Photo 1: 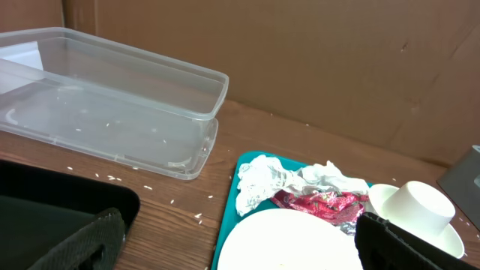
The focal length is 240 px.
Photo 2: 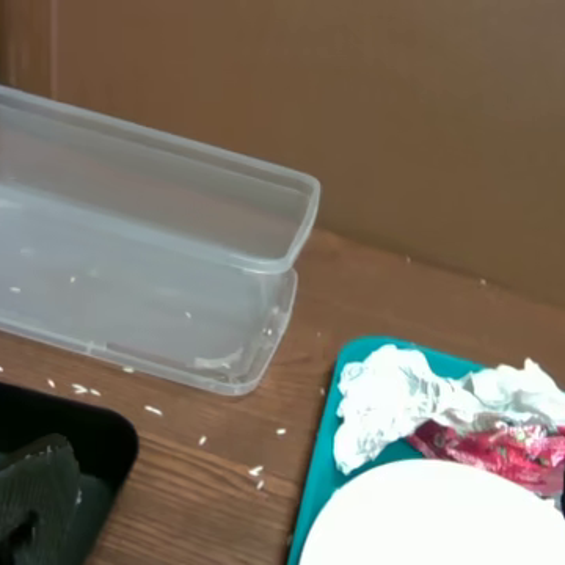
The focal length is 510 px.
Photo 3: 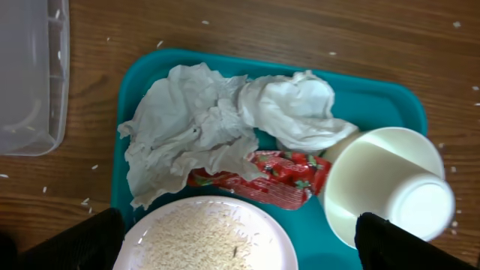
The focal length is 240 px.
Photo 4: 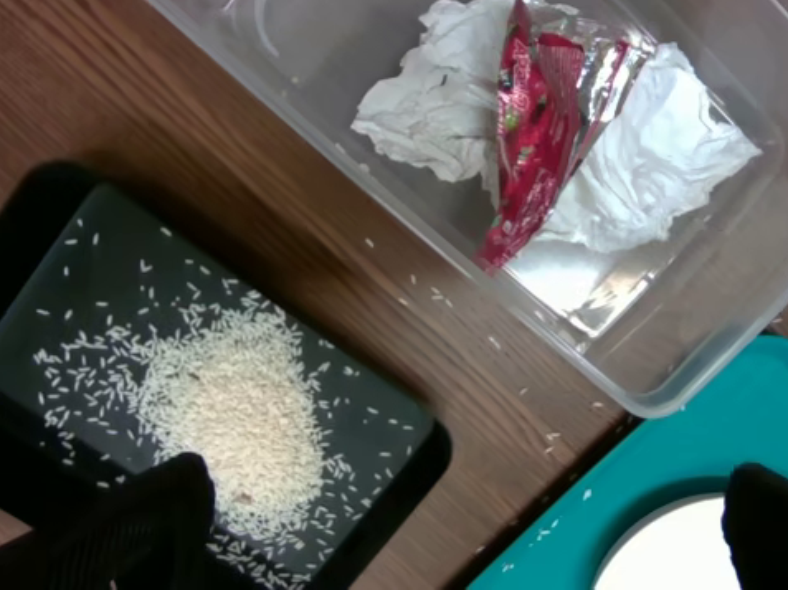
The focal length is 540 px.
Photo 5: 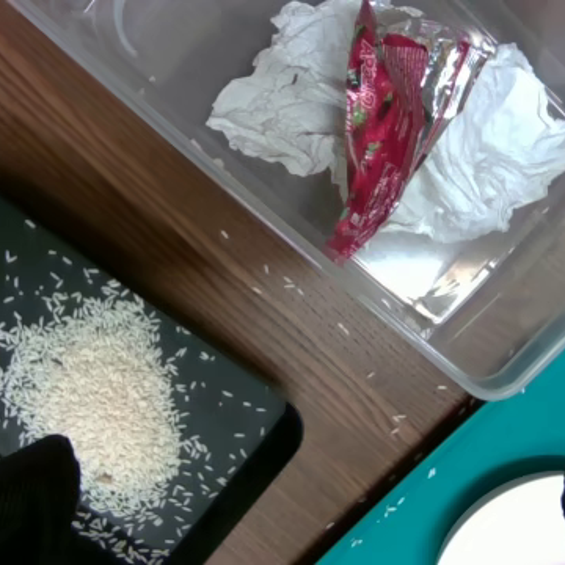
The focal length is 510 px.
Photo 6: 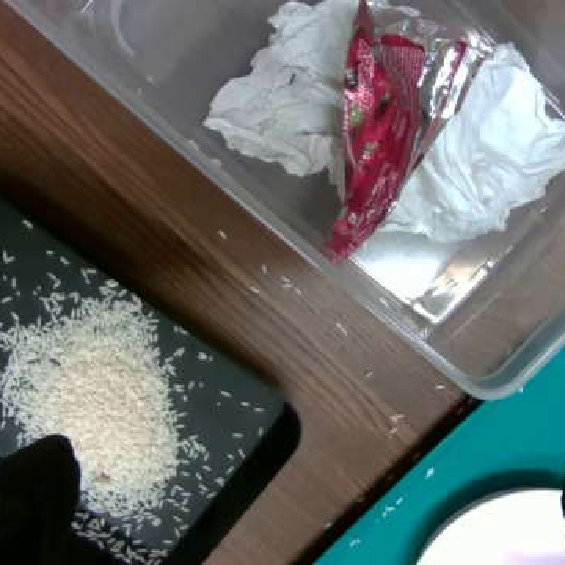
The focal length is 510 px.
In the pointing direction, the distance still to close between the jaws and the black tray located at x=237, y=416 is 198 mm.
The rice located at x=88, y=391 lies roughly 283 mm from the fingertips.
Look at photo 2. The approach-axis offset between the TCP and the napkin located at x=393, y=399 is 210 mm.
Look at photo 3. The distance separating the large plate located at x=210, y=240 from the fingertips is 170 mm.
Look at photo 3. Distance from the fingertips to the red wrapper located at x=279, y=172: 133 mm.
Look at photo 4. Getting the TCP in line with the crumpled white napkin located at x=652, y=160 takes 104 mm right and 5 mm up.
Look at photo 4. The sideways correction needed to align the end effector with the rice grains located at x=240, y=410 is 143 mm left.
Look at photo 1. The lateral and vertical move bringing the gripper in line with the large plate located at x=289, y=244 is 57 mm right and 166 mm down.
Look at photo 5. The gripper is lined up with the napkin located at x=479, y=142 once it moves 92 mm right and 15 mm up.
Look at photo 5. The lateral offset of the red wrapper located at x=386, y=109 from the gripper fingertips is 34 mm right.
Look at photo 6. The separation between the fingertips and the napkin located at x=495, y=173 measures 259 mm.
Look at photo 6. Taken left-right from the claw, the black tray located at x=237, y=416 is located 57 mm left.
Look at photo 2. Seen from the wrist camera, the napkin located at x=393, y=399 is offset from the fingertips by 48 mm right.
